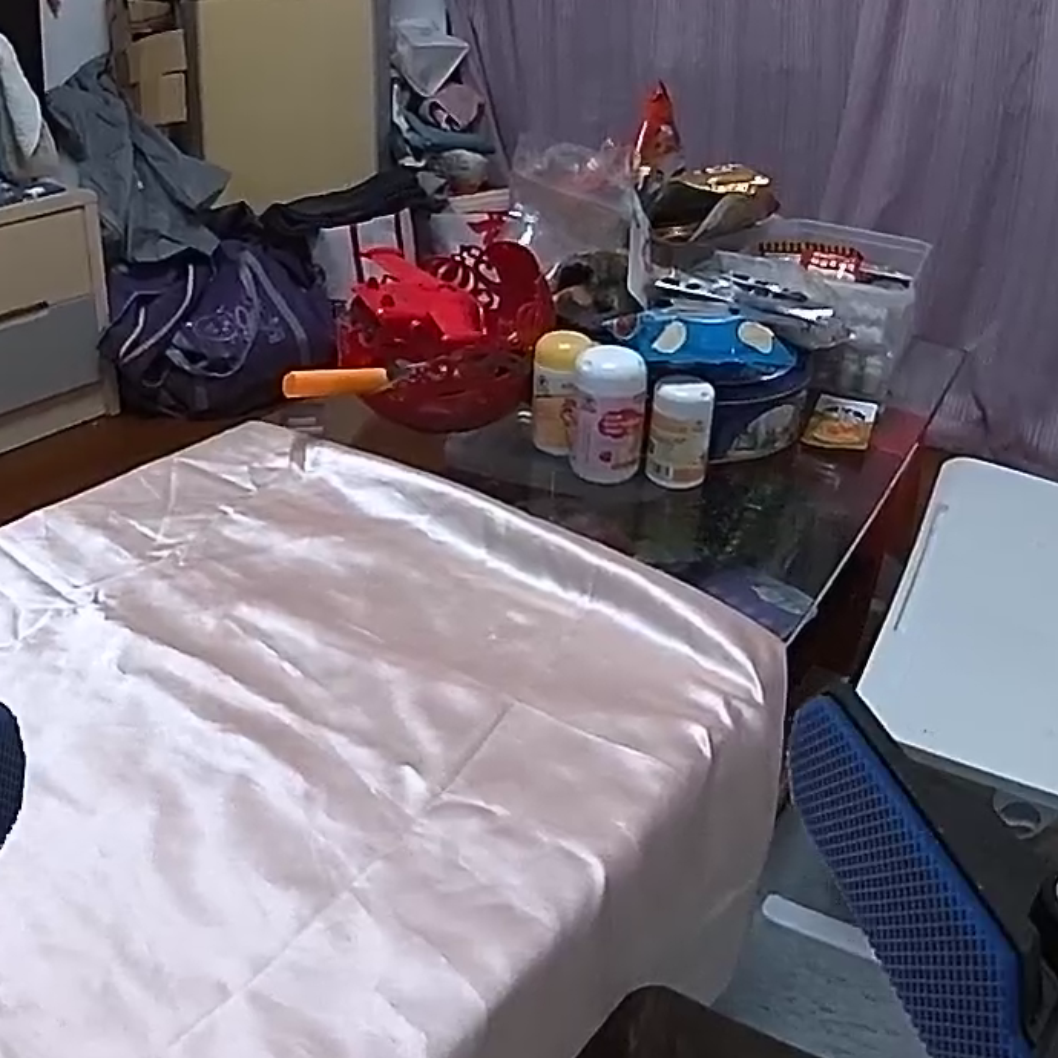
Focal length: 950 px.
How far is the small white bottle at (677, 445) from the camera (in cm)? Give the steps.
Physical size ≈ 9.3 cm
Endpoints: (672, 489), (687, 379)
Size in pixels = √((687 - 672)² + (489 - 379)²) = 111 px
Distance from the camera = focal length × physical size / size in pixels = 950 × 9.3 / 111 = 79.6 cm
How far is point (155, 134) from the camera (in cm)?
194.4
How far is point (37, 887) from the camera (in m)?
0.39
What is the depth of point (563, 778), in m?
0.47
